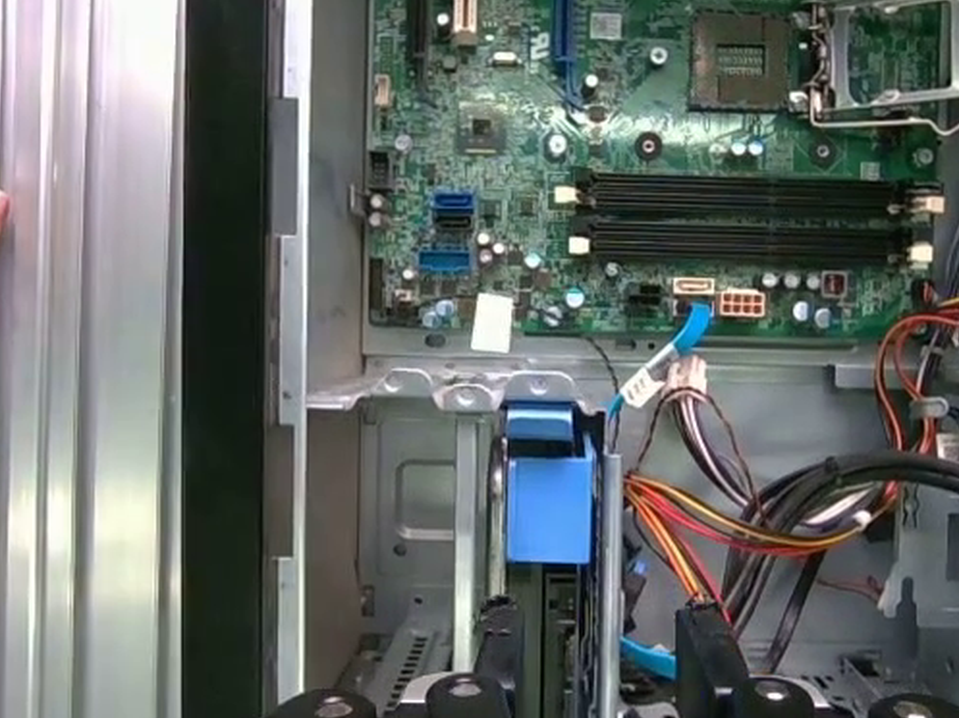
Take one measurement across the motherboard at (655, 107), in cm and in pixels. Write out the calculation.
Actual size ≈ 22.8 cm
Edges: (371, 101), (917, 113)
Apparent size = √((917 - 371)² + (113 - 101)²) = 546 px
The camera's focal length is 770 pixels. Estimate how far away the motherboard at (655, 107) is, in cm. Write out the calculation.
Distance from the camera = focal length · actual size / apparent size = 770 · 22.8 / 546 = 32.2 cm
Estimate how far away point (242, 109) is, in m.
0.171
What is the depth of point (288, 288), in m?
0.178
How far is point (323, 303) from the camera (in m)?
0.275
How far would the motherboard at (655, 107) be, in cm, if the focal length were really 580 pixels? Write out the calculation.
Distance from the camera = focal length · actual size / apparent size = 580 · 22.8 / 546 = 24.2 cm
